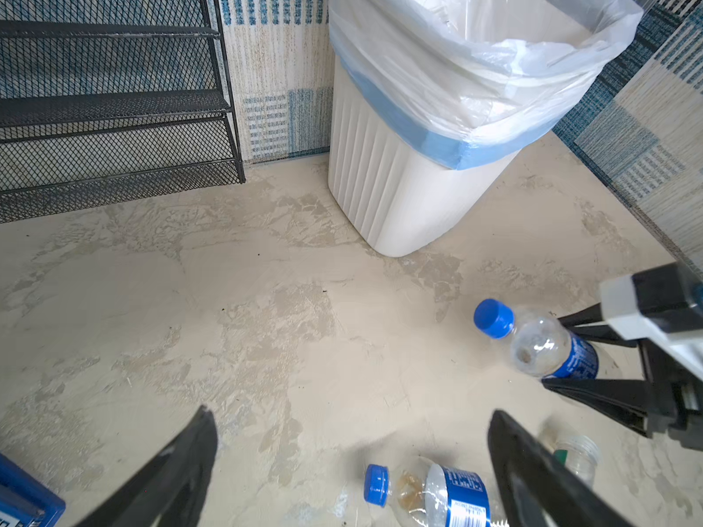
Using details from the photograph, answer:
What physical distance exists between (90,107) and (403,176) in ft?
1.265

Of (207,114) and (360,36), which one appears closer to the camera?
(360,36)

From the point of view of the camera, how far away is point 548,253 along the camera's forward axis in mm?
524

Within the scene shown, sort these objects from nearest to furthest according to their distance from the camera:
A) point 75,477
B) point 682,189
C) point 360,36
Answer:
point 360,36
point 75,477
point 682,189

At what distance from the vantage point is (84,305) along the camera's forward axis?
0.355 meters

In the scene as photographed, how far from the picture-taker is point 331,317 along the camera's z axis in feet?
1.314

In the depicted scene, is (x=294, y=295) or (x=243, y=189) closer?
(x=294, y=295)

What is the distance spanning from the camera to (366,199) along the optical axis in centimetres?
39.6

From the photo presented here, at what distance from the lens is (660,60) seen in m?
0.565

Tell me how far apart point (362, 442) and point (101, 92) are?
49.8cm

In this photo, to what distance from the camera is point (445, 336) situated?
1.368 ft

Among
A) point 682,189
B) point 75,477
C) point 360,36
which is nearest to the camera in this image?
point 360,36

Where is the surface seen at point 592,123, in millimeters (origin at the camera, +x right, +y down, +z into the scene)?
(575, -313, 695)

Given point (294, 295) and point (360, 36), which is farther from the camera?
point (294, 295)

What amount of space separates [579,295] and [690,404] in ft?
1.038

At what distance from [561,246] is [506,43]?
1.533 feet

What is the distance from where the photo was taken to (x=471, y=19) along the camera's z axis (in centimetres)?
37.5

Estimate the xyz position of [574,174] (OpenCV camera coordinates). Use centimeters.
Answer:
(49.4, -18.6, 64.9)

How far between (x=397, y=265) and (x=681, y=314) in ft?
1.012

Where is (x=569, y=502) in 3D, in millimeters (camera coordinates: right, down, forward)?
(46, 46, 63)

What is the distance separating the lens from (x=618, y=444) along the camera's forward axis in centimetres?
38.9

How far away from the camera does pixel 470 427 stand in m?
0.367

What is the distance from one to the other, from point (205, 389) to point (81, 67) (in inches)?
14.61
